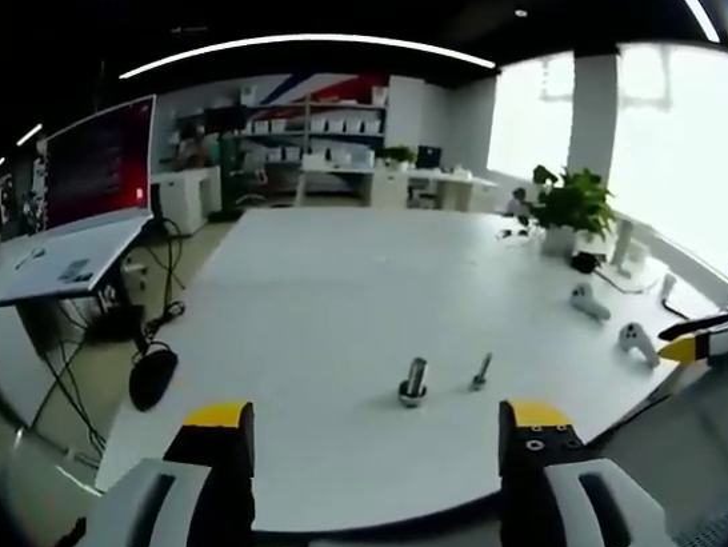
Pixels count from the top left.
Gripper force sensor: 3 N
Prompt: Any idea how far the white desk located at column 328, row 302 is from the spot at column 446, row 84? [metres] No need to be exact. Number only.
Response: 6.3

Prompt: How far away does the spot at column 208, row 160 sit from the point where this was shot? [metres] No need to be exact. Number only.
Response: 3.5

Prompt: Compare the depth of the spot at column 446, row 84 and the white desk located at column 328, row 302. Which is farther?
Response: spot at column 446, row 84

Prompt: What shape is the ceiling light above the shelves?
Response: It is a long, thin strip that looks curved in this view.

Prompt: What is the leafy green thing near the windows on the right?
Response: A potted plant

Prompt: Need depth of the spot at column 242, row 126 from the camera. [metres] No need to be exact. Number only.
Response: 3.2

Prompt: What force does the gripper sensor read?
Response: The gripper force sensor reads 3 N.

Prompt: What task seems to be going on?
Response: The gripper seems to be about to pick up one of the metal bolts on the table.

